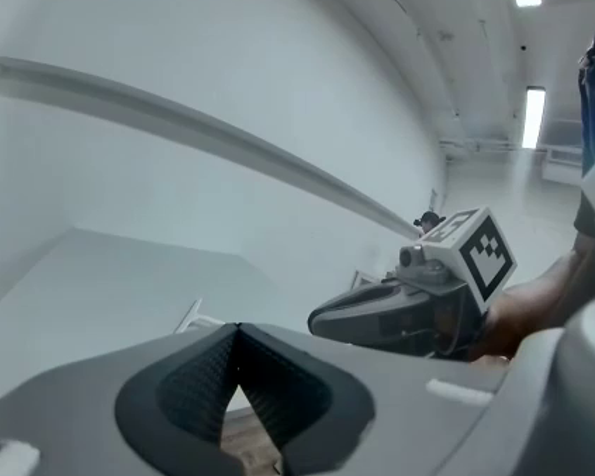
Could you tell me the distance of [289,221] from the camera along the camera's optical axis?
1.635 meters

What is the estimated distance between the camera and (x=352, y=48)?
5.244ft

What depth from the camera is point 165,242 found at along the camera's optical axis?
105.5 centimetres

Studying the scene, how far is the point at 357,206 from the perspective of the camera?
221.8 cm

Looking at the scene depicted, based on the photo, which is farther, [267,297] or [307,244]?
[307,244]

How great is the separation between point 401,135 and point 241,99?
220.7 centimetres

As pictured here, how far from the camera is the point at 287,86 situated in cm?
121.2

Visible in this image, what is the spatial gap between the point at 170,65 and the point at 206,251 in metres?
1.061

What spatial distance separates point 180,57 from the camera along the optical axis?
0.733 metres

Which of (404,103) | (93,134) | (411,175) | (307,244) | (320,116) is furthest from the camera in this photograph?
(411,175)

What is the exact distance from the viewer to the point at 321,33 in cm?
132.2

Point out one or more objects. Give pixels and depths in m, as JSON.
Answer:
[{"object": "blade", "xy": [193, 311], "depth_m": 0.519}]

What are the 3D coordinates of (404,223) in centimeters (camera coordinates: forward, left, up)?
(305.6, -154.1, 19.5)

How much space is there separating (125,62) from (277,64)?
90.8cm

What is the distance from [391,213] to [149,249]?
2.581m

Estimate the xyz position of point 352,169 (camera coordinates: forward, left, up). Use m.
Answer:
(1.847, -0.493, 0.586)

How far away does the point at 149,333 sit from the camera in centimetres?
37.2

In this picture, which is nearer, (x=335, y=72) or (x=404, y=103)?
(x=335, y=72)
